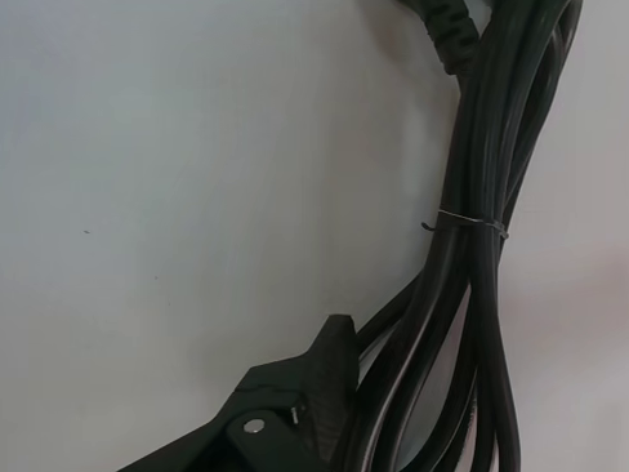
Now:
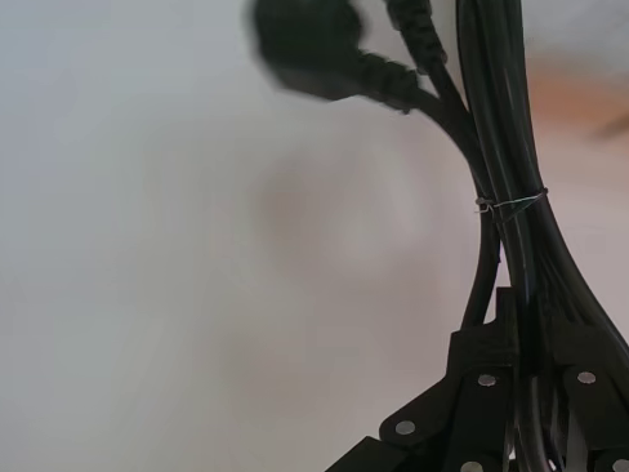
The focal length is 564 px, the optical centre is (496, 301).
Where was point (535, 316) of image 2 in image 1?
moved
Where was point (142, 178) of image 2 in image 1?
out of view
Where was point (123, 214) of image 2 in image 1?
out of view
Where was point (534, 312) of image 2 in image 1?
moved
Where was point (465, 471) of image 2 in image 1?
on the gripper
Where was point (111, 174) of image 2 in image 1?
out of view
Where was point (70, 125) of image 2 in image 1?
out of view
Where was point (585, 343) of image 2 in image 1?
on the gripper
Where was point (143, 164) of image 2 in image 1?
out of view
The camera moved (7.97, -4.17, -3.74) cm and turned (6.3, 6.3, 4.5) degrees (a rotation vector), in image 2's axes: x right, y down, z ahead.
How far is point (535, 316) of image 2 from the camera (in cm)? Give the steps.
In image 1: it moved, so can't triangulate
Depth by eye ≈ 14.0 cm
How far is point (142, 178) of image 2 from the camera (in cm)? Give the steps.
In image 1: out of view, so can't triangulate
Depth by eye ≈ 20.1 cm
